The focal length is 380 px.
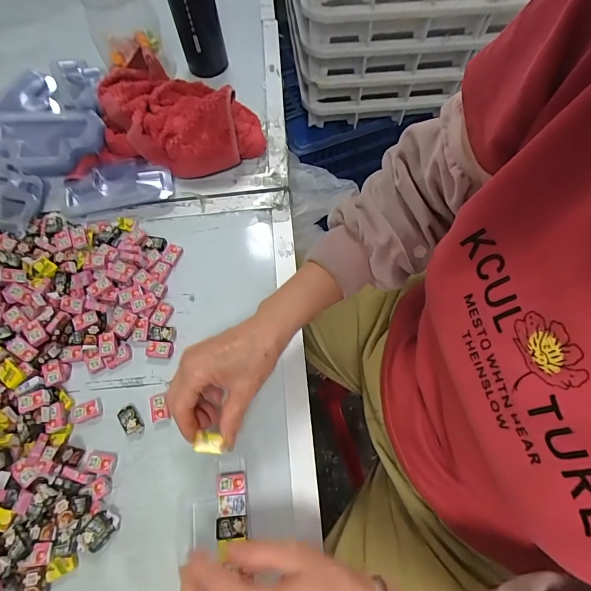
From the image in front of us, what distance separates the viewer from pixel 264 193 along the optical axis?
503mm

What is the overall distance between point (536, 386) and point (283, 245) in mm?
320

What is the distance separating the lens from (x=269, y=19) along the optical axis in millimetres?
650

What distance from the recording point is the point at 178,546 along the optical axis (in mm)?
345

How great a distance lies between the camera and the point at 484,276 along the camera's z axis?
0.237m

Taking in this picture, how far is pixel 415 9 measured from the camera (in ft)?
2.076

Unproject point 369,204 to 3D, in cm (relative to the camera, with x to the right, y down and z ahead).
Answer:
(6.9, -8.5, 35.7)

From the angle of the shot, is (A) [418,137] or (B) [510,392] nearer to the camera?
(B) [510,392]

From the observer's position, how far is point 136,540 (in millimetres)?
352

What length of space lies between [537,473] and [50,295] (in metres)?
0.467

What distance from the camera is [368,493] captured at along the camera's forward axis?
457mm

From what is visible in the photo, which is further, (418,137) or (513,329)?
(418,137)

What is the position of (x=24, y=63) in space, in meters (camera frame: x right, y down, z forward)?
(-0.470, -0.403, 0.666)

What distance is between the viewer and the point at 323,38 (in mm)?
671

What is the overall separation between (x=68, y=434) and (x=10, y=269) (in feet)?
0.654

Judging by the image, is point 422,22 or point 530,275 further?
point 422,22

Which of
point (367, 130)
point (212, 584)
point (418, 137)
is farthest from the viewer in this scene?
point (367, 130)

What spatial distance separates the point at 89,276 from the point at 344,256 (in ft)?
0.976

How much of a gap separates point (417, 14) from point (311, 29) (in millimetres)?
178

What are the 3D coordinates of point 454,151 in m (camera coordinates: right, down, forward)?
(0.121, -0.109, 0.291)

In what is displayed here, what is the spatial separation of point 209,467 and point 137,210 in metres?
0.329

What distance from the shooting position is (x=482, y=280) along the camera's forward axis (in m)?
0.238

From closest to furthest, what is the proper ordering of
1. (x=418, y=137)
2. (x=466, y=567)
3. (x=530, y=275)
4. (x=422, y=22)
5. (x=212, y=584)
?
(x=530, y=275)
(x=212, y=584)
(x=418, y=137)
(x=466, y=567)
(x=422, y=22)
